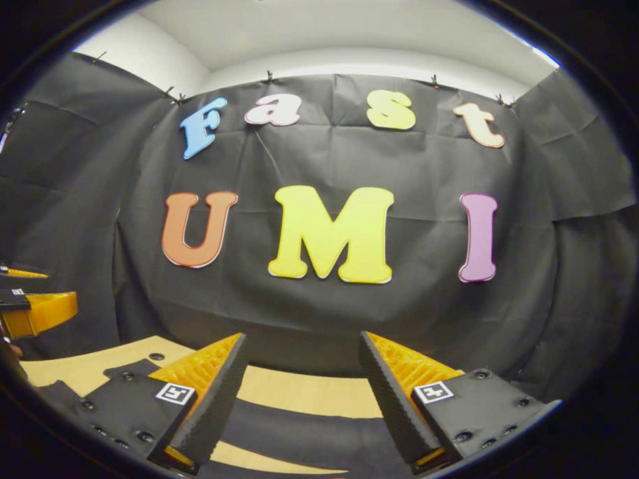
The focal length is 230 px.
<question>From this vantage point, how far off is point 466,168 (centimeters)? Round it.</question>
<answer>74 cm.</answer>
<question>From this vantage point, how far off is point 155,189 (centimeters)? Round it.</question>
<answer>79 cm.</answer>
<question>From this vantage point, how far off is point 154,212 (centimeters)? Round it.</question>
<answer>78 cm.</answer>
<question>From this vantage point, how far off is point 290,337 (centimeters)? Round it.</question>
<answer>65 cm.</answer>
<question>From this vantage point, how far off is the table at 302,393 (centimeters)? Round it.</question>
<answer>52 cm.</answer>
<question>From this vantage point, how far off is point 225,108 (centimeters)? Round it.</question>
<answer>86 cm.</answer>
<question>Where along the depth axis is point 162,295, counting from the camera (centimeters)? Round it.</question>
<answer>72 cm.</answer>
<question>Point 453,346 is less than 100 cm from camera, true?</question>
<answer>Yep.</answer>
